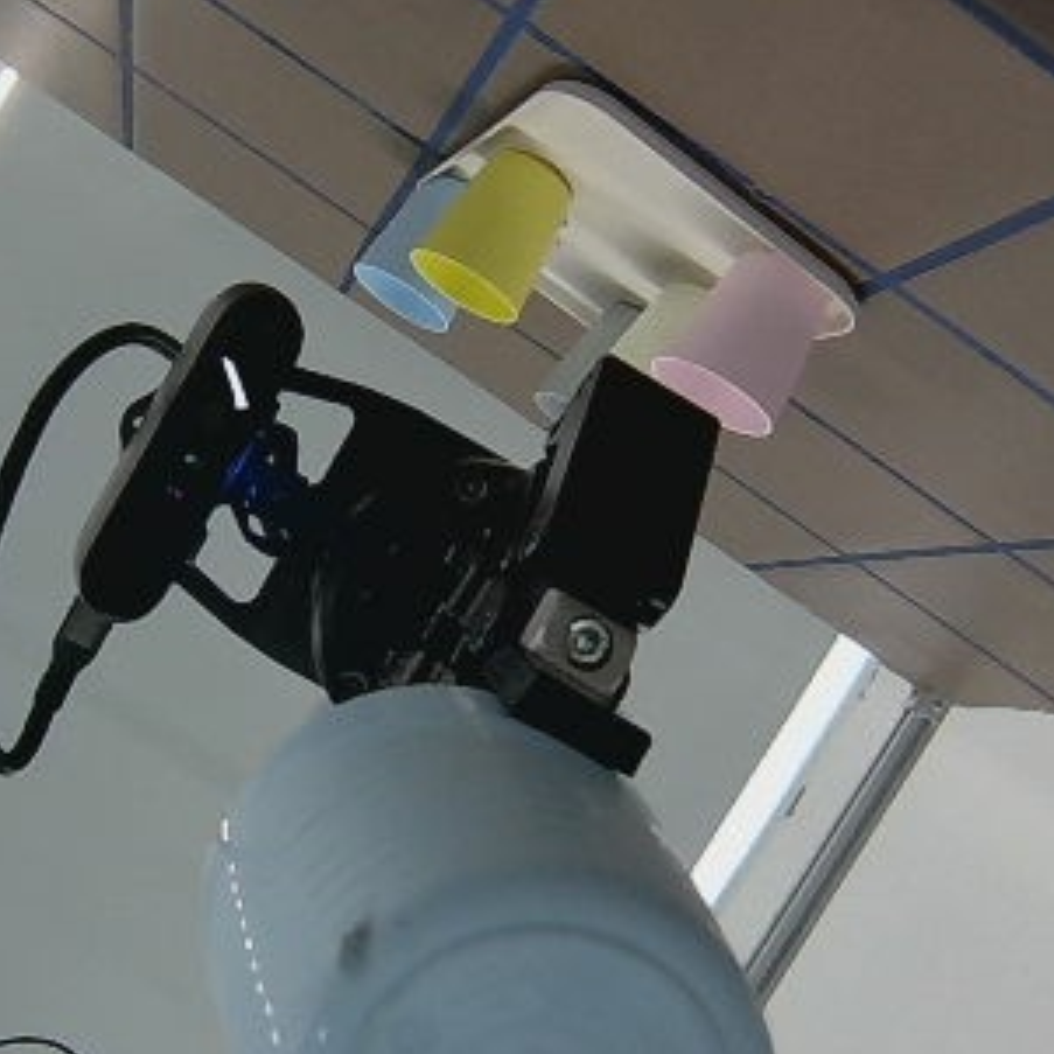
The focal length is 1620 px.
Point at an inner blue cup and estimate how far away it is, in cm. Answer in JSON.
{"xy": [383, 271], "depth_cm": 110.1}
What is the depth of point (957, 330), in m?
0.866
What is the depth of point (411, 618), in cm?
35.8
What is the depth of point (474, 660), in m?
0.293
